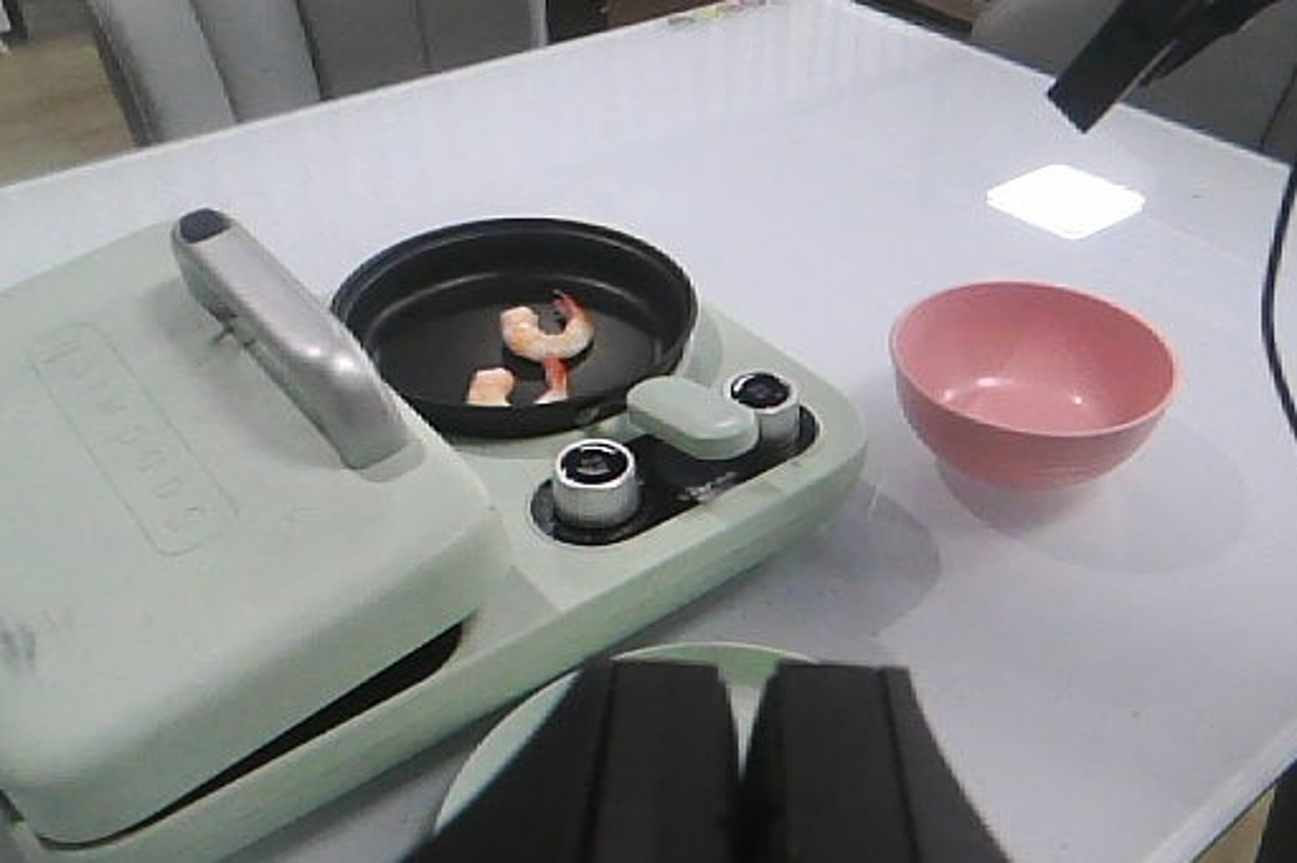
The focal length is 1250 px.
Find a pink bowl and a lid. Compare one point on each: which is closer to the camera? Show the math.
Pink bowl: pixel (1031, 384), depth ~ 64.2 cm
Lid: pixel (173, 574), depth ~ 39.4 cm
Comparison: 39.4 < 64.2
Answer: lid
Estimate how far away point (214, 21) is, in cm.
124.5
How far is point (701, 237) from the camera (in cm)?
80.7
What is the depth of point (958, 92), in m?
1.011
